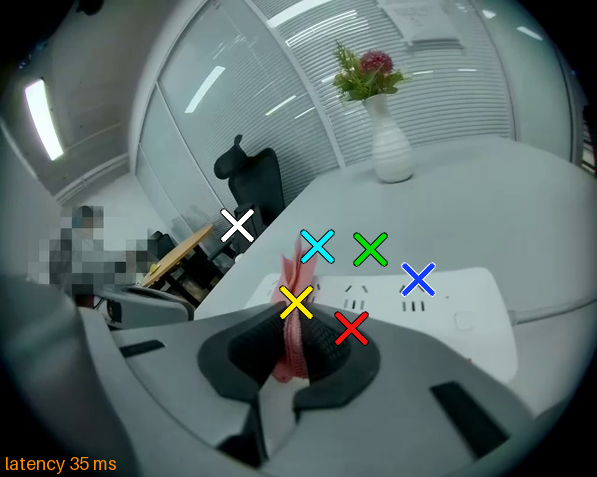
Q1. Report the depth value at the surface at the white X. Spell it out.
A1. eighty-eight centimetres

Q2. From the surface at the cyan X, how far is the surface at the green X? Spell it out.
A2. nine centimetres

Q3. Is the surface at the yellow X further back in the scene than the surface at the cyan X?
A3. no

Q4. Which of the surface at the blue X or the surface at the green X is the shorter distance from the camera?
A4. the surface at the blue X

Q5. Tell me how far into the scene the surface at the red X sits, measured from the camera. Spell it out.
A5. five centimetres

